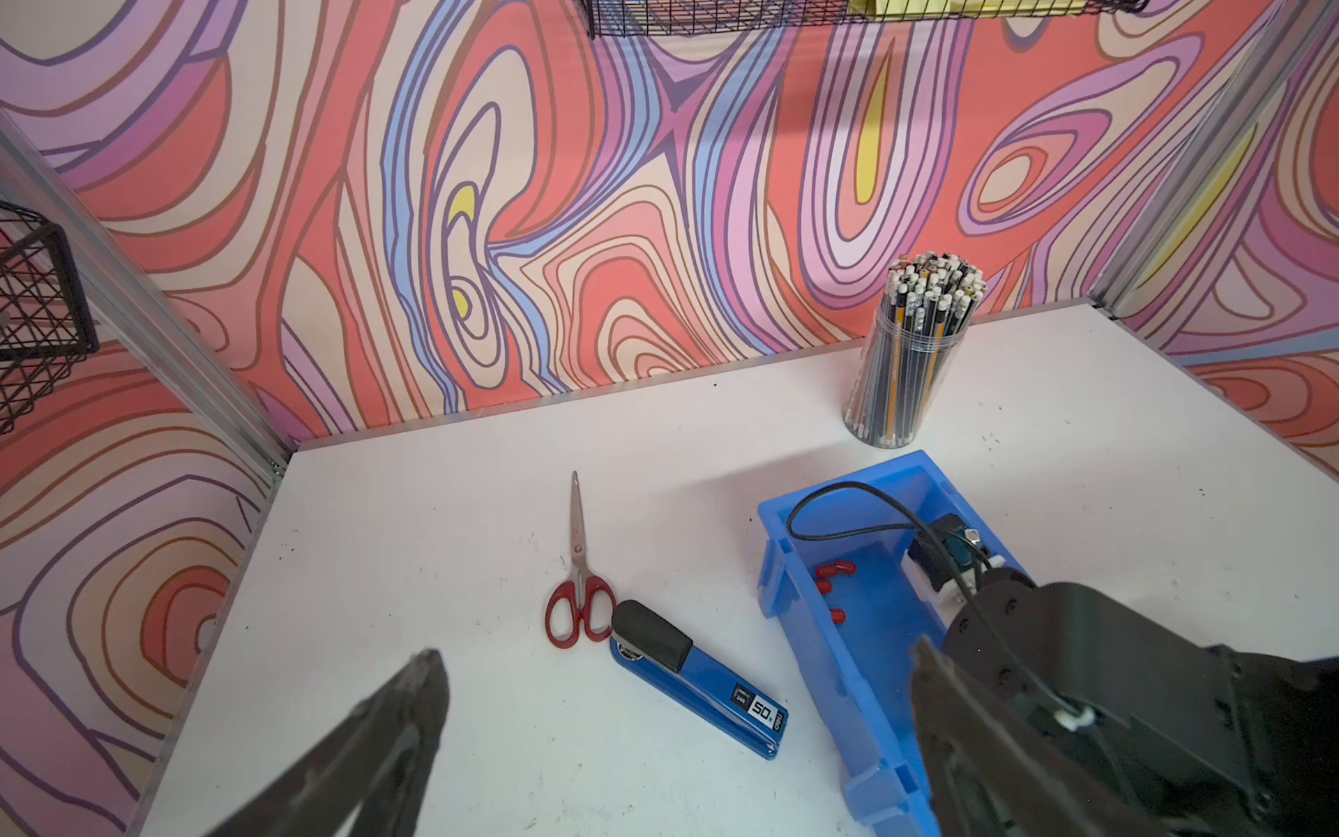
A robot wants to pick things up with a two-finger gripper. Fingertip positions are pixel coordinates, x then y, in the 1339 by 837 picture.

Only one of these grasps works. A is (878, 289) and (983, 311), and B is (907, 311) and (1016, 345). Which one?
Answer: A

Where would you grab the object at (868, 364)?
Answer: [[878, 291], [983, 312]]

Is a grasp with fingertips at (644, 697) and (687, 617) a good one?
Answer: Yes

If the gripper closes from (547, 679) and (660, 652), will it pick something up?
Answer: No

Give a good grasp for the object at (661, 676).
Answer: [[653, 700], [693, 624]]

